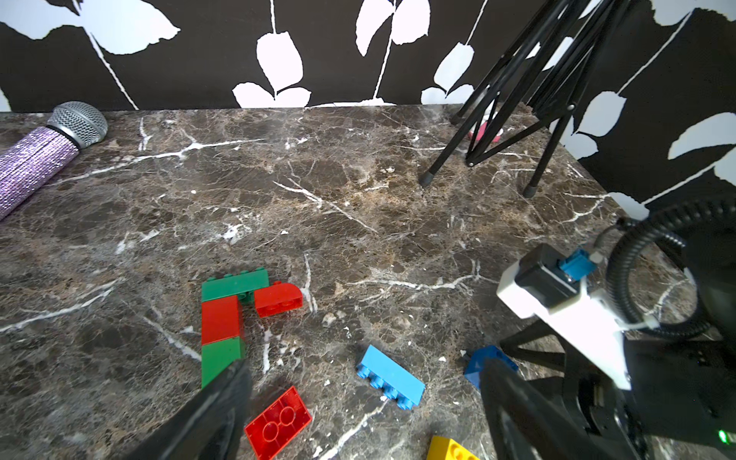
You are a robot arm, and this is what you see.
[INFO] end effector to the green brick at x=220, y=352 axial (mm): 97
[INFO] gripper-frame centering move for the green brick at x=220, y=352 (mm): 127 to the left, 115 down
